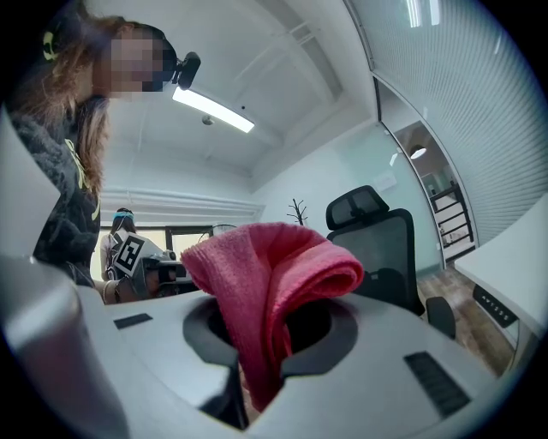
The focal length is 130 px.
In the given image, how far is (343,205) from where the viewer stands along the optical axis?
2.337 feet

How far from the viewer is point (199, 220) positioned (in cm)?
238.7

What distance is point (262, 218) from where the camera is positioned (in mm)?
3092

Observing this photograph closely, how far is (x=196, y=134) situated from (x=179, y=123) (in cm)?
39.0

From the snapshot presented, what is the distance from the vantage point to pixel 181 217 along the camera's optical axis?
7.035 ft

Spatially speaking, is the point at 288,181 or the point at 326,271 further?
the point at 288,181

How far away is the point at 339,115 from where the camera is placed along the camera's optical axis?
1922 millimetres

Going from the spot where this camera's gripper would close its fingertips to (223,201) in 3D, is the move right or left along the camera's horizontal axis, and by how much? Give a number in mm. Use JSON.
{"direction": "left", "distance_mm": 924}

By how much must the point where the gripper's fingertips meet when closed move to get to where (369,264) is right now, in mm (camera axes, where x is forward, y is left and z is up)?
(502, -542, -218)

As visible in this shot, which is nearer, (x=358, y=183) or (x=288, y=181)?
(x=358, y=183)

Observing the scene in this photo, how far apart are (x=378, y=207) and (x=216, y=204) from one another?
237.0 cm

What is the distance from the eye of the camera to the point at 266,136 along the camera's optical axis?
246.3 centimetres

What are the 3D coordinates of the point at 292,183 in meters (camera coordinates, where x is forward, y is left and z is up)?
(2.549, -0.361, 0.672)

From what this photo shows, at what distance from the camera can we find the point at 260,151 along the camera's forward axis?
120.03 inches

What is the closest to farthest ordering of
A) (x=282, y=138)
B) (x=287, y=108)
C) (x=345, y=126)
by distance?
(x=345, y=126), (x=287, y=108), (x=282, y=138)

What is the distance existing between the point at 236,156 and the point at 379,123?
9.877 ft

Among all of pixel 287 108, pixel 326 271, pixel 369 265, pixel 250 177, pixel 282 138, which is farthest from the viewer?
pixel 250 177

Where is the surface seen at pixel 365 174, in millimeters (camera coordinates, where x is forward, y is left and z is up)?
(1654, -1356, 627)

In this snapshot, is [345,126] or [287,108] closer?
[345,126]

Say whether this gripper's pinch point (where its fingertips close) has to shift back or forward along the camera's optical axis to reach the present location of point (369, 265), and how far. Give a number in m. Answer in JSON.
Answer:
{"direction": "forward", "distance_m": 0.501}

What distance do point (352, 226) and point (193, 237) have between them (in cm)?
266.2

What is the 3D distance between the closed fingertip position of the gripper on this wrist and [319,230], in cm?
220.6

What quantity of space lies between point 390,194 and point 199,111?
10.670 ft

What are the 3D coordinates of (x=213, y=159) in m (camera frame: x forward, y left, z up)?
(2.794, 1.461, 1.377)

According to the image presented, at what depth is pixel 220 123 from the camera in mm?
2017

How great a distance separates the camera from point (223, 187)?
2.845 m

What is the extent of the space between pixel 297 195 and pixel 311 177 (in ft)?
1.407
